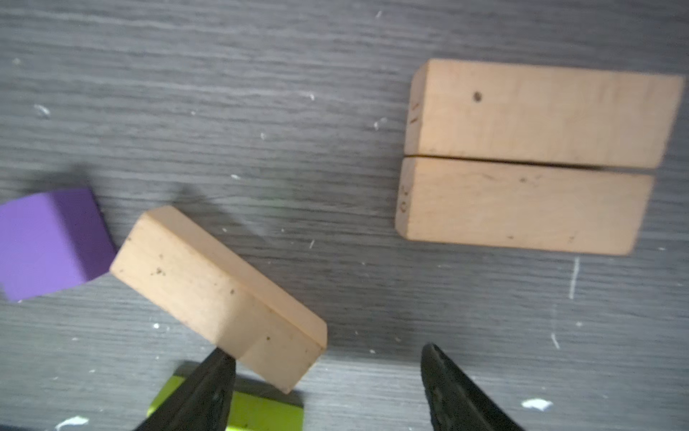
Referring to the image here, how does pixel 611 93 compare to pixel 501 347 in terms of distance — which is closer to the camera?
pixel 611 93

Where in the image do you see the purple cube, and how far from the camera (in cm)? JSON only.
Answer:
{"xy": [48, 242], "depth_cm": 7.8}

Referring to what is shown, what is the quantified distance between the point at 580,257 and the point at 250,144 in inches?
5.15

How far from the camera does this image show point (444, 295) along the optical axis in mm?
96

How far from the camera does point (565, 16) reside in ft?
0.254

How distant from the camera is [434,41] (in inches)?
3.11

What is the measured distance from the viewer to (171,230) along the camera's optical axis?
8.0 cm

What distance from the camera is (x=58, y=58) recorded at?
0.262ft

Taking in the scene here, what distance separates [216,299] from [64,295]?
6.9 cm

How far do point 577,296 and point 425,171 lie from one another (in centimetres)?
8.5

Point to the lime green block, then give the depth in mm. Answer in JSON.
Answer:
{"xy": [261, 414], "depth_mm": 100}

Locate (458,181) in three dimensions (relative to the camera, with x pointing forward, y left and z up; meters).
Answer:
(0.074, -0.039, 0.010)

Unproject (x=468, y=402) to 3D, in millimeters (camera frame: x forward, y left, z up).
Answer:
(64, -37, -47)

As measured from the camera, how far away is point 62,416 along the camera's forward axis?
109 millimetres

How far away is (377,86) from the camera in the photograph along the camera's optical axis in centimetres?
8.1

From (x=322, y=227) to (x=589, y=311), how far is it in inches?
4.45

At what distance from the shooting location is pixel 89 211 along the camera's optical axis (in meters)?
0.088

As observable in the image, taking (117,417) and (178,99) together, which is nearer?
(178,99)
